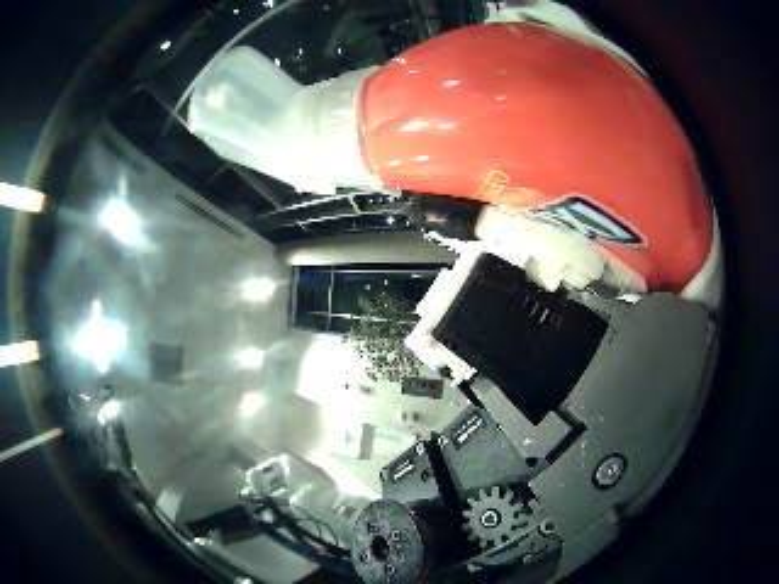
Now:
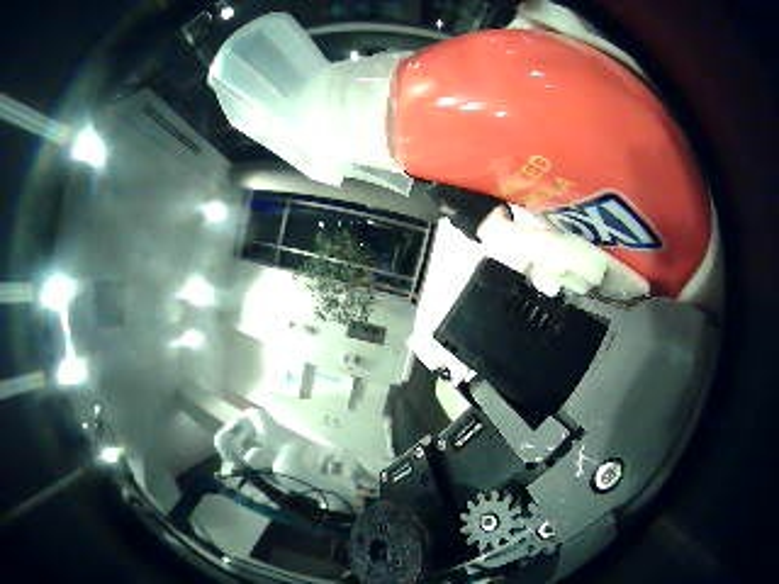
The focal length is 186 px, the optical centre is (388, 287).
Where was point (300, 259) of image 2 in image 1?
[349, 322]
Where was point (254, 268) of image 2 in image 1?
[307, 336]
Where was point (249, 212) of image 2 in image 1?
[297, 286]
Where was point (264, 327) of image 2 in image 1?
[319, 390]
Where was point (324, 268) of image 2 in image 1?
[372, 328]
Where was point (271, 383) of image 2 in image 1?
[330, 444]
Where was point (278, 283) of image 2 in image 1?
[330, 348]
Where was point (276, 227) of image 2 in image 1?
[324, 297]
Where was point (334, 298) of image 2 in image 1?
[384, 356]
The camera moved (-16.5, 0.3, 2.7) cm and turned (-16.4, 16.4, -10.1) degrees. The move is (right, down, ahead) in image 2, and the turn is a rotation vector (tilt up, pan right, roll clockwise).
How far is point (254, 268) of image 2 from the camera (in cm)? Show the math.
In image 1: (307, 336)
Lens distortion: too large to triangulate
Estimated depth ≈ 328.2 cm
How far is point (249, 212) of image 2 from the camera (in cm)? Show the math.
In image 1: (297, 286)
Lens distortion: too large to triangulate
Estimated depth ≈ 323.2 cm
